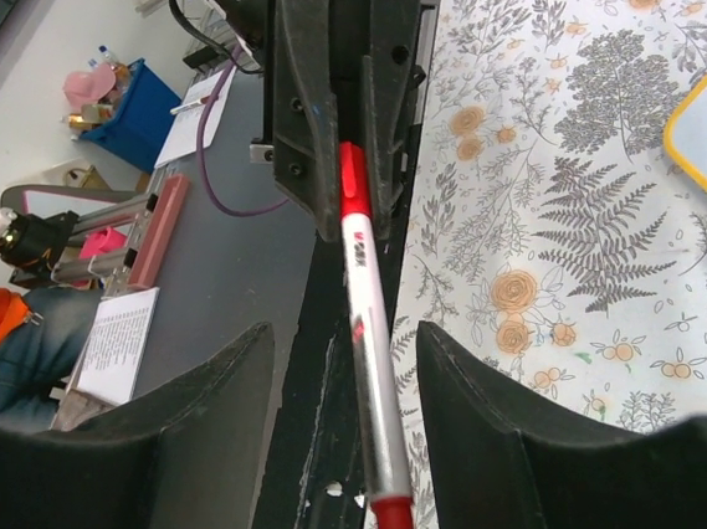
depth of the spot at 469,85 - 560 mm
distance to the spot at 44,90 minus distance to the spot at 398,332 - 1664 mm
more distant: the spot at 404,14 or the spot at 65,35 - the spot at 65,35
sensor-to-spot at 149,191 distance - 889 mm
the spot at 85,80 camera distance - 2178 mm
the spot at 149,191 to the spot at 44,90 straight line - 1713 mm
